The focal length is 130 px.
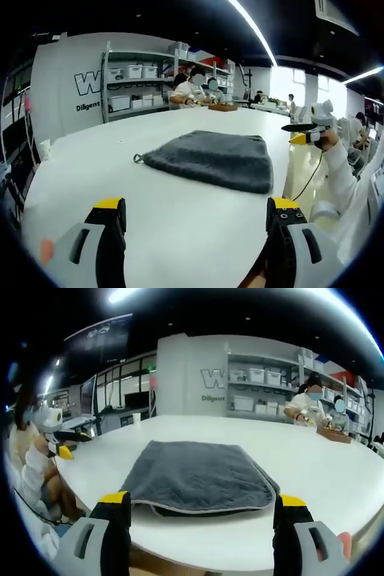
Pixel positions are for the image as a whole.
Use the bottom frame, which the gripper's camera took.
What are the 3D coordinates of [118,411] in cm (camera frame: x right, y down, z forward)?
(-159.4, -52.7, 212.0)

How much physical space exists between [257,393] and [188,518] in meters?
2.885

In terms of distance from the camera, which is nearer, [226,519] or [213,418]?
[226,519]

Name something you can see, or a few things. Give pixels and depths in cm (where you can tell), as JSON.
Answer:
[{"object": "paper cup", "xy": [136, 418], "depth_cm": 90.4}, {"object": "dark grey folded towel", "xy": [201, 477], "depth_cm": 29.5}, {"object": "wooden tray", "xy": [333, 434]}, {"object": "white table", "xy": [336, 474]}]

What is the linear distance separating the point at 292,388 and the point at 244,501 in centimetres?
254.3

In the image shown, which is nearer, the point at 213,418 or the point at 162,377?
the point at 213,418

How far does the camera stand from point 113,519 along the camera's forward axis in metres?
0.061

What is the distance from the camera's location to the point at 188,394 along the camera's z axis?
9.282 ft

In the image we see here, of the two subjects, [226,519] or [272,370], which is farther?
[272,370]

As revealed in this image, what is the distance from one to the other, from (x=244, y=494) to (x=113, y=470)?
1.166 feet

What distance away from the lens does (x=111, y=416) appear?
1.953m

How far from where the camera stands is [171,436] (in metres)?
0.627

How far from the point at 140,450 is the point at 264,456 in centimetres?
45.7

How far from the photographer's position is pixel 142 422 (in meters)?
1.031

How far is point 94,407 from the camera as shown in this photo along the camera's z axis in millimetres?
562

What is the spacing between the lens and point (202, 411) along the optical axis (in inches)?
114.32

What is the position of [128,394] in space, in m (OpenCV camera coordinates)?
(-2.144, -1.314, 3.262)

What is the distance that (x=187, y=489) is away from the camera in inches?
9.89
